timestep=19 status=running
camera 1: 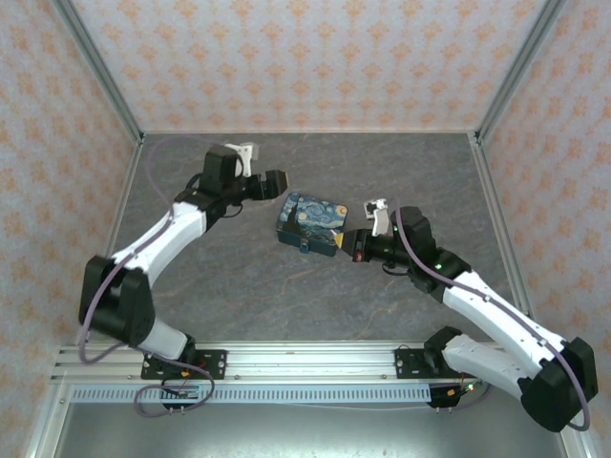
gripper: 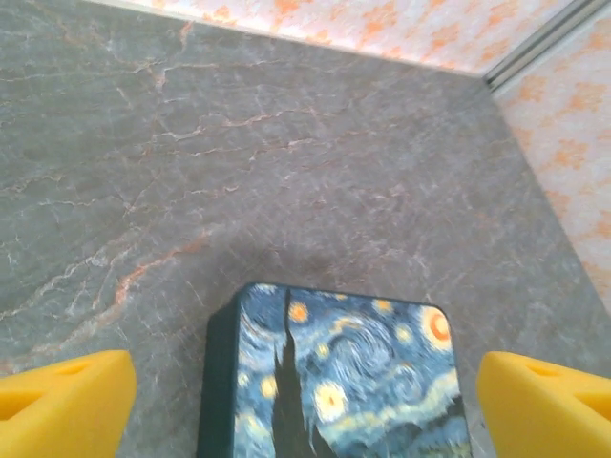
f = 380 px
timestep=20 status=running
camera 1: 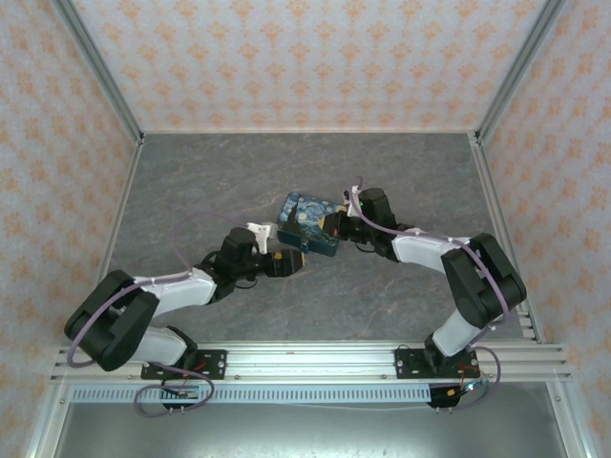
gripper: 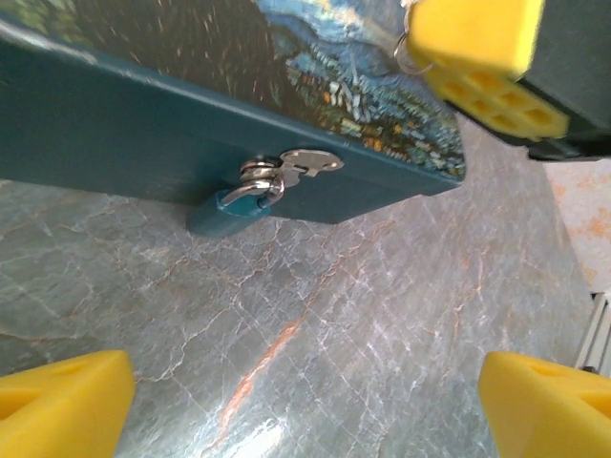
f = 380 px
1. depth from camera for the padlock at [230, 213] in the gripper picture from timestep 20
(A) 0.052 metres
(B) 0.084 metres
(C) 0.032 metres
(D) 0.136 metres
D
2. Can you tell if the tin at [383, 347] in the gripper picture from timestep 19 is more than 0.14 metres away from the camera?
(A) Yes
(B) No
A
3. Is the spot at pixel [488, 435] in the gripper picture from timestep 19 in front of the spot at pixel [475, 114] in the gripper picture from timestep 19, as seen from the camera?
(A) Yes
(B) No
A
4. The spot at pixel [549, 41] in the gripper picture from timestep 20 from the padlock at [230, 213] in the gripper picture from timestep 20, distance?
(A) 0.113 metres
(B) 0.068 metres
A
